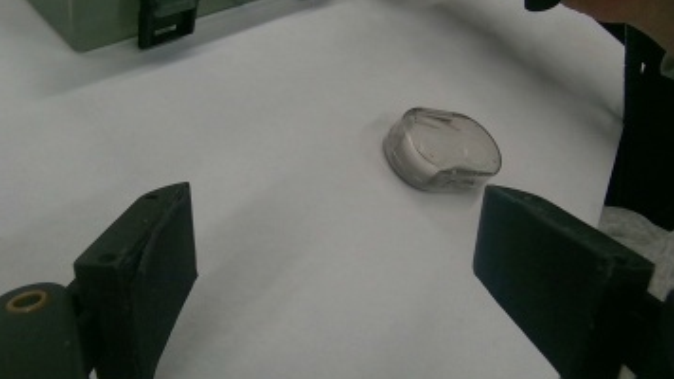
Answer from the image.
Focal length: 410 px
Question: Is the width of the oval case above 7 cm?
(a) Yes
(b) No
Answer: b

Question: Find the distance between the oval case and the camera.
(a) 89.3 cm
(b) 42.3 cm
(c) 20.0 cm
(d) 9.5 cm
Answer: c

